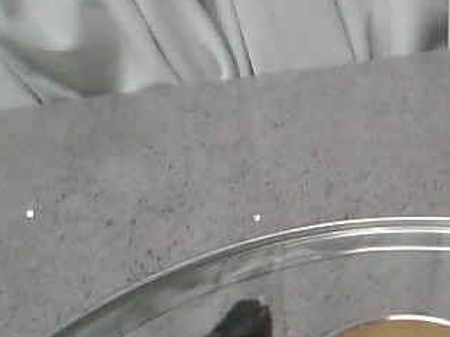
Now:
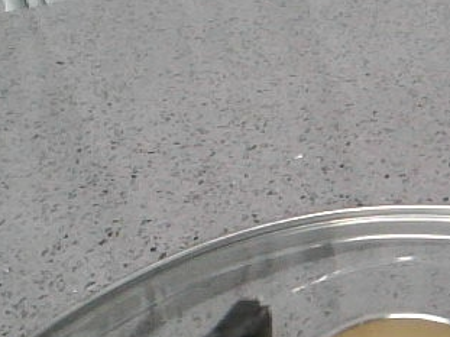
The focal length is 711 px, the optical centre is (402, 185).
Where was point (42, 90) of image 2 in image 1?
[265, 146]
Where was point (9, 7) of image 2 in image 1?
[224, 76]
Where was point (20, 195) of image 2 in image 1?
[264, 227]
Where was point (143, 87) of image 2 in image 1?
[342, 149]
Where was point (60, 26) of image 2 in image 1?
[269, 95]
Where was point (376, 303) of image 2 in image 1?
out of view
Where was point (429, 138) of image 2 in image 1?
out of view
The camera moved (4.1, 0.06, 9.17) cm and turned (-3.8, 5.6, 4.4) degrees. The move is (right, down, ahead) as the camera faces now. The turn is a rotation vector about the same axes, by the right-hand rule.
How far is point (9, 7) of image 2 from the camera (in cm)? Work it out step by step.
In image 1: (224, 76)
Lens distortion: too large to triangulate
Depth by eye ~ 43.0 cm
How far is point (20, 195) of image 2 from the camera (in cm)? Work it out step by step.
In image 1: (264, 227)
Lens distortion: too large to triangulate
Depth by eye ~ 28.8 cm
